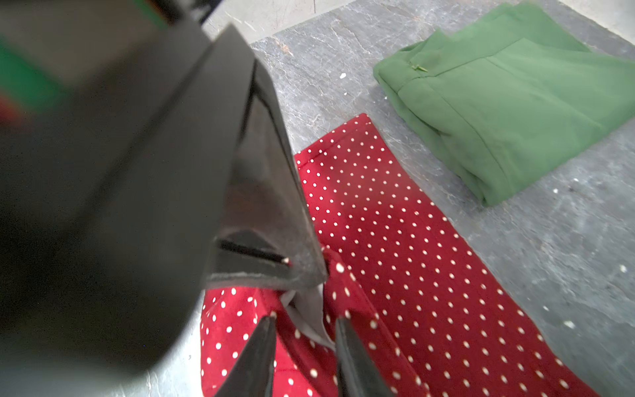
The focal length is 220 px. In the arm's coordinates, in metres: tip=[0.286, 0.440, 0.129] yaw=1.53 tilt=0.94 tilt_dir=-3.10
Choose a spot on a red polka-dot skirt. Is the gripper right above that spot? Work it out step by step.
Red polka-dot skirt: pixel (450, 339)
Where the gripper would land: (320, 323)
Gap right in the picture ≈ 0.104 m
Gap up in the picture ≈ -0.010 m
Picture right, in the arm's axes = (cos(yaw), sin(yaw)) = (cos(1.53), sin(1.53)) = (0.041, 0.999)
Picture up, in the arm's axes = (-sin(yaw), cos(yaw)) = (-0.999, 0.041)
Move = gap right × picture right + gap up × picture up = 0.104 × (0.041, 0.999) + (-0.010) × (-0.999, 0.041) = (0.014, 0.103) m
Target = tip + move = (0.286, 0.440) + (0.014, 0.103) = (0.300, 0.543) m
Length of the move = √(0.014² + 0.103²) = 0.104 m
Lined up (within 0.02 m)? 0.104 ≥ 0.02, so no
